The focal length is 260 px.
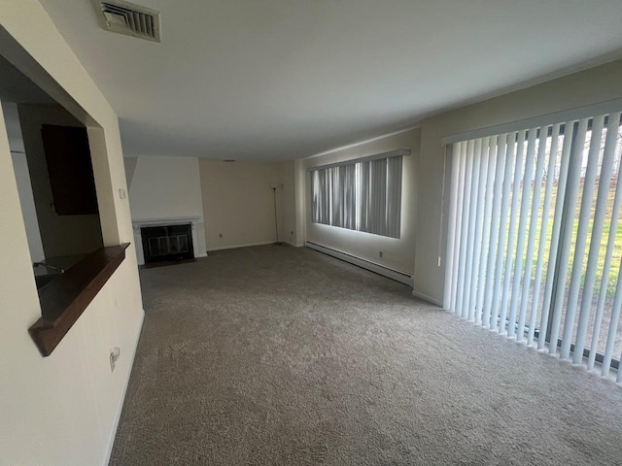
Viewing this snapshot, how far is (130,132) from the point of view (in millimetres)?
3305

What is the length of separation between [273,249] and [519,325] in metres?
4.97

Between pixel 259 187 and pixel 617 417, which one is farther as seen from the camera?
pixel 259 187

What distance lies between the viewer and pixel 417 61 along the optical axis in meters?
1.65

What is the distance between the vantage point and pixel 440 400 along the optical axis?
173 cm

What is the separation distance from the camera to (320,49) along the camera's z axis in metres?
1.49

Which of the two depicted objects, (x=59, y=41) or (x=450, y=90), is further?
(x=450, y=90)

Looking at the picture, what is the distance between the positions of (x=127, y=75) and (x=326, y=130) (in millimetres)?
2213

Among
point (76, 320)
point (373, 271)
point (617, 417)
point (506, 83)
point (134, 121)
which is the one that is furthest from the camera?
point (373, 271)

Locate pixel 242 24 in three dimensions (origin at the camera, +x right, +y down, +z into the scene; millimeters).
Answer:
(-329, -1000, 1262)

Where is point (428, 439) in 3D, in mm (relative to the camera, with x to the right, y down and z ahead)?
(656, 1156, 1473)

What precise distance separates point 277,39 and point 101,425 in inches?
87.5

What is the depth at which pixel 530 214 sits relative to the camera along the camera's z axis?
2.19 metres

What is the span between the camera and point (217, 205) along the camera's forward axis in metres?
6.41

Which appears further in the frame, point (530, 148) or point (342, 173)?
point (342, 173)

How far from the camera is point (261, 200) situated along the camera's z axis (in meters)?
6.93

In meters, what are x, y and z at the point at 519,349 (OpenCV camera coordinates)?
(1.78, 1.00, 2.25)

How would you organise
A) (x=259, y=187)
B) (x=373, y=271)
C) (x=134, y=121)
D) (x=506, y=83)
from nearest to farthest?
(x=506, y=83) → (x=134, y=121) → (x=373, y=271) → (x=259, y=187)

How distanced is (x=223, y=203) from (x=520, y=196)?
228 inches

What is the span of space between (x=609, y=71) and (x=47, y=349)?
10.8 feet

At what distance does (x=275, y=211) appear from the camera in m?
7.16

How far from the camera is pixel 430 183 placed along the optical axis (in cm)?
304

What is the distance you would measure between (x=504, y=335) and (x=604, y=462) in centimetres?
120
